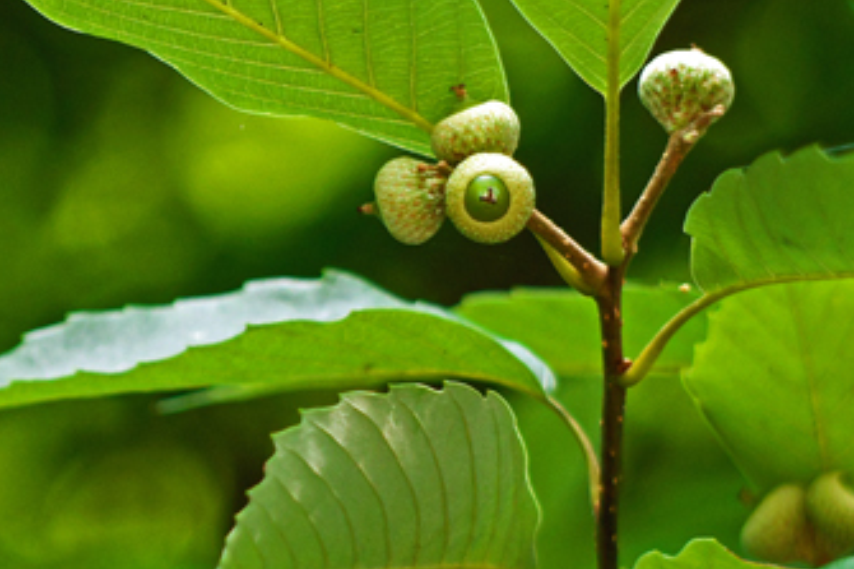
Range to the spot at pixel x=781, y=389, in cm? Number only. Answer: 30.1
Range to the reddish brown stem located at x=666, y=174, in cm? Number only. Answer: 26.2
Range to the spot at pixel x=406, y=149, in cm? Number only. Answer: 28.1
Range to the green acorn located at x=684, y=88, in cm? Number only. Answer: 27.2
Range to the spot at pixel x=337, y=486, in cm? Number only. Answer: 25.2
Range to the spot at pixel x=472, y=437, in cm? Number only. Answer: 26.5
